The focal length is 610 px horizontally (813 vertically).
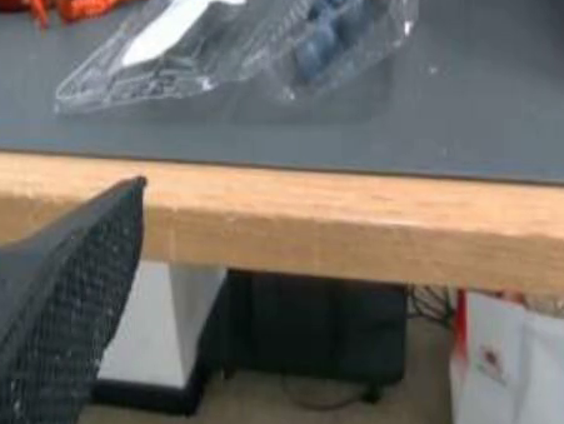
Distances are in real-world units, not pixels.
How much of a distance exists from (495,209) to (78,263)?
190 millimetres

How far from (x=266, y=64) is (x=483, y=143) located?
111 millimetres

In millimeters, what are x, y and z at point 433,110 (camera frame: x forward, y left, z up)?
(315, -81, 40)

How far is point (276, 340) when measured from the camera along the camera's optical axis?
52.21 inches

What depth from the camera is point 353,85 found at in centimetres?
34.5

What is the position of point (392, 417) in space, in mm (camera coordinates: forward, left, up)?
(1233, -227, -312)

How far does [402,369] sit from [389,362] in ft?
0.092

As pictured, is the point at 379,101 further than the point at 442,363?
No

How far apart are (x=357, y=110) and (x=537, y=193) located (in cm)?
10.5

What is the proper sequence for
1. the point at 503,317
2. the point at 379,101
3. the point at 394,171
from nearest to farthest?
the point at 394,171
the point at 379,101
the point at 503,317

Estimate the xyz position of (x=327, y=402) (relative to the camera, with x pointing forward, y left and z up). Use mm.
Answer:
(1277, -98, -297)

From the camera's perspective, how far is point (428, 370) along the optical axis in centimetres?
130.6

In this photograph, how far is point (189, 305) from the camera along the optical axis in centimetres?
128.3

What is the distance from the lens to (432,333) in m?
1.383

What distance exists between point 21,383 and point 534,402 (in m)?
1.056

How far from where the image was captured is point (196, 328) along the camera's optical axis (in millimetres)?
1321

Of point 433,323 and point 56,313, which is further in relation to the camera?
point 433,323

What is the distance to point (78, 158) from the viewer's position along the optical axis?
0.993ft

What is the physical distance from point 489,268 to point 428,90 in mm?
119

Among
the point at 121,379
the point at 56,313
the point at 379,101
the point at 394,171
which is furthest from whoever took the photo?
the point at 121,379

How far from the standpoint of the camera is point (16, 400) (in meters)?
0.080

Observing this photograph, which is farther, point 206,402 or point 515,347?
point 206,402

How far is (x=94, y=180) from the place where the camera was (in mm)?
286
